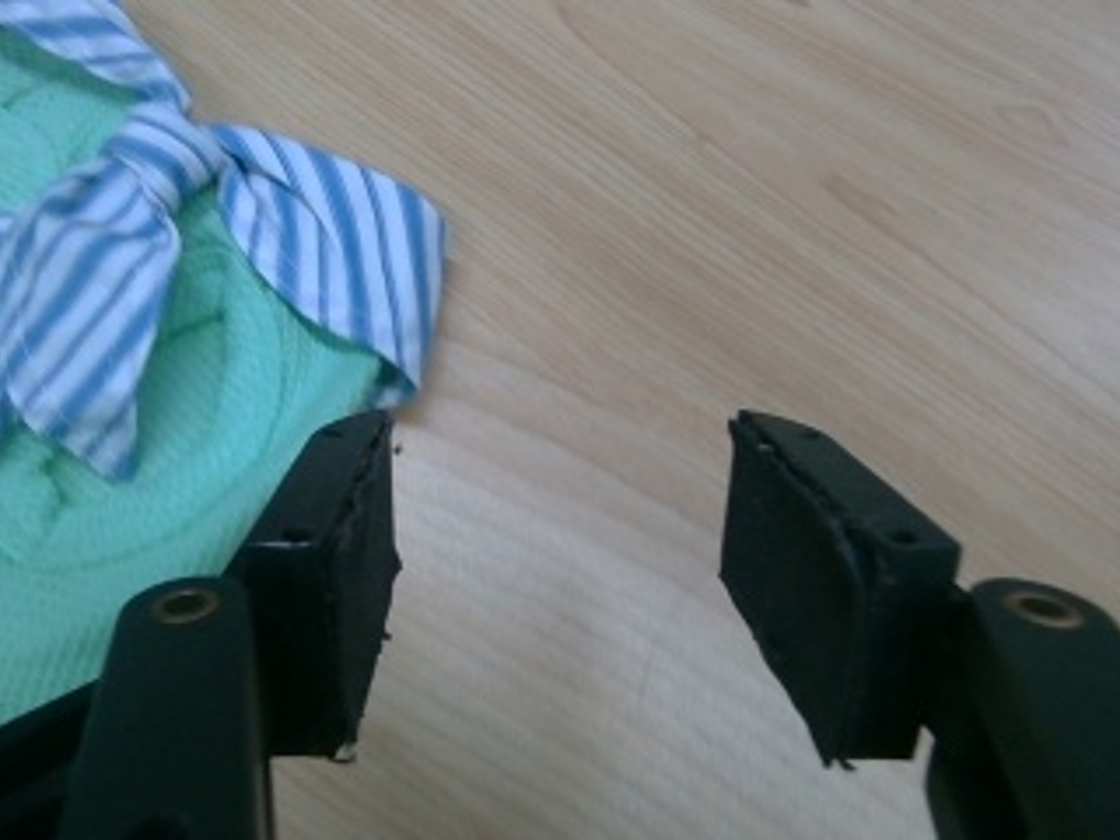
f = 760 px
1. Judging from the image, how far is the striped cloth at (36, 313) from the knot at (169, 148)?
0.045 m
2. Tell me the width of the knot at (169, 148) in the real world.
0.021 m
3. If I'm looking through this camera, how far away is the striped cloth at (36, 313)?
0.150 m
